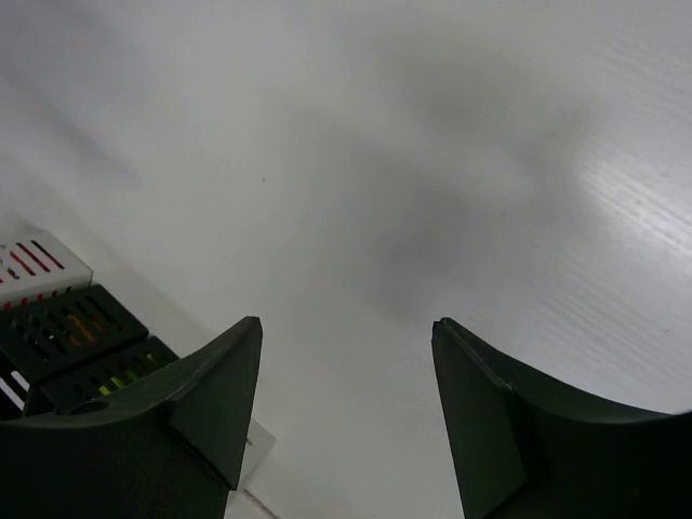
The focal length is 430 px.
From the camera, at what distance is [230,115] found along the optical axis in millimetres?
313

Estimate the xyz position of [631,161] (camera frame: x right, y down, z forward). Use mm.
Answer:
(146, -54, 220)

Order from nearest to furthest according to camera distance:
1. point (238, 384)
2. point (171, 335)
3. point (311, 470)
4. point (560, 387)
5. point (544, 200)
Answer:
point (560, 387), point (238, 384), point (544, 200), point (311, 470), point (171, 335)

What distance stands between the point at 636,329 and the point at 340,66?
0.237 metres

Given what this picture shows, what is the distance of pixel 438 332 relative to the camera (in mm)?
141

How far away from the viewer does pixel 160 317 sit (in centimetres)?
39.5

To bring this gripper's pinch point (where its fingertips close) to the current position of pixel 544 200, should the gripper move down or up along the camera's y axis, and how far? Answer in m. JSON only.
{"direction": "up", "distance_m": 0.058}

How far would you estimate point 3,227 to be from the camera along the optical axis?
18.29 inches

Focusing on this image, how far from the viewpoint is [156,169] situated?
0.355 metres

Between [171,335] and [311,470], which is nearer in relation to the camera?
[311,470]

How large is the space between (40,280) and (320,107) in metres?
0.303

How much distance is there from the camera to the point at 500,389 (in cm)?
8.5

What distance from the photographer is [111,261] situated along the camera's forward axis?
1.326ft

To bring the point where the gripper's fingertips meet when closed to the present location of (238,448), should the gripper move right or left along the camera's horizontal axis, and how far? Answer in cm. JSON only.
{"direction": "left", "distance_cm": 3.0}

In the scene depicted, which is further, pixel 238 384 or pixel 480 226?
pixel 480 226

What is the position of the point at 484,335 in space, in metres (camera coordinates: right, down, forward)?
(0.084, 0.046, 0.274)

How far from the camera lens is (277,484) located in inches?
15.07

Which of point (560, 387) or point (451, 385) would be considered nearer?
point (560, 387)

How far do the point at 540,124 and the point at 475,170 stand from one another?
42mm

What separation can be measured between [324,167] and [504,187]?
4.66 inches

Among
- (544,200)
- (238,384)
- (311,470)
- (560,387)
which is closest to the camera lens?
(560,387)

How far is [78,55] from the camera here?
0.362m

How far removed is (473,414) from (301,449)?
0.965ft

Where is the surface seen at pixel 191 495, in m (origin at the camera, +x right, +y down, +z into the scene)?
(-0.032, 0.046, 0.084)

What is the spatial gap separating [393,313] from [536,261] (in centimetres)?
10.0

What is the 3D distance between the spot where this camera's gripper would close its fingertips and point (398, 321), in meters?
0.152

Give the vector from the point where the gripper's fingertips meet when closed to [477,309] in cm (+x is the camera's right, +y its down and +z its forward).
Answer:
(8.2, 0.7, 12.3)
